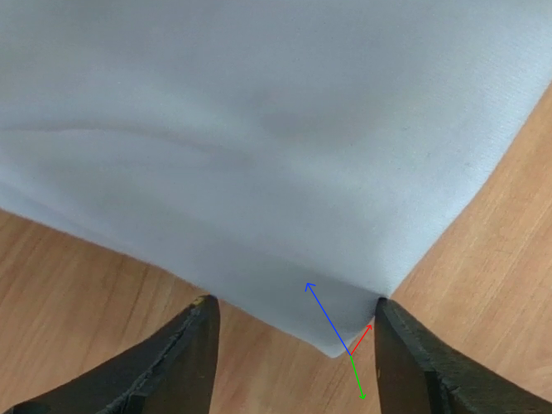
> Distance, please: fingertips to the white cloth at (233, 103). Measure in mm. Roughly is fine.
59
